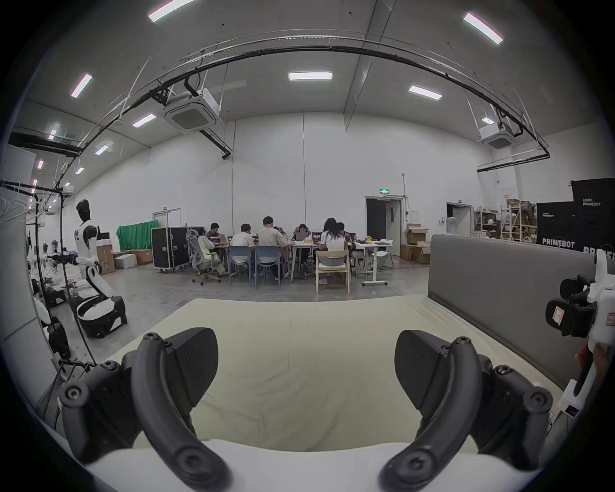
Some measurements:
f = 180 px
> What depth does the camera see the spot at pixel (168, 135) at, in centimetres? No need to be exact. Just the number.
537
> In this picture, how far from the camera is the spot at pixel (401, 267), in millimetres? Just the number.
4653
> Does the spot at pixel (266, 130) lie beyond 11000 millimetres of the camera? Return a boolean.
False
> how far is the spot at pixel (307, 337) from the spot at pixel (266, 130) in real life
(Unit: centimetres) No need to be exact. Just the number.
702
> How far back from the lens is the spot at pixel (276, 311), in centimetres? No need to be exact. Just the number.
123
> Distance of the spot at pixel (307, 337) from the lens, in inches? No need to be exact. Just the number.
35
